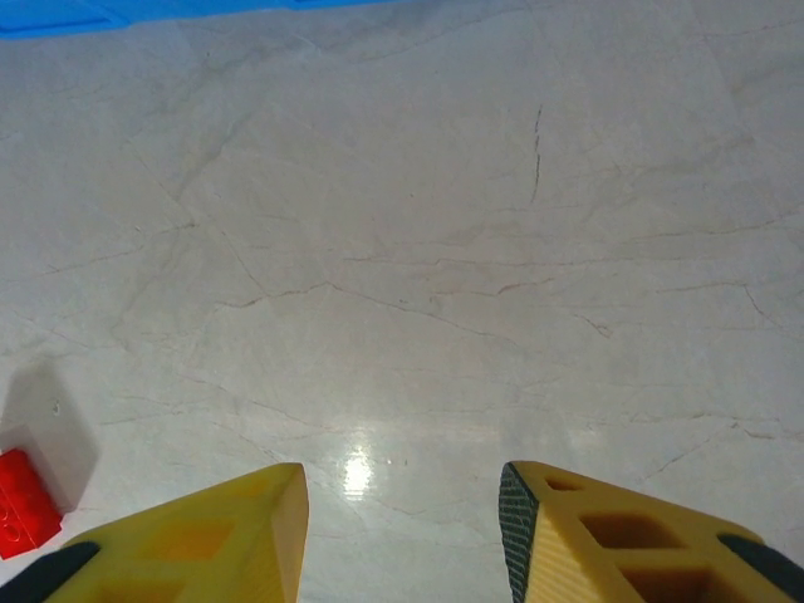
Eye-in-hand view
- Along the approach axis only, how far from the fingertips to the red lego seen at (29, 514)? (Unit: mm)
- 154mm.
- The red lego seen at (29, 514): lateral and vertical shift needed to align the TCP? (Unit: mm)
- Left 239mm, then down 189mm.
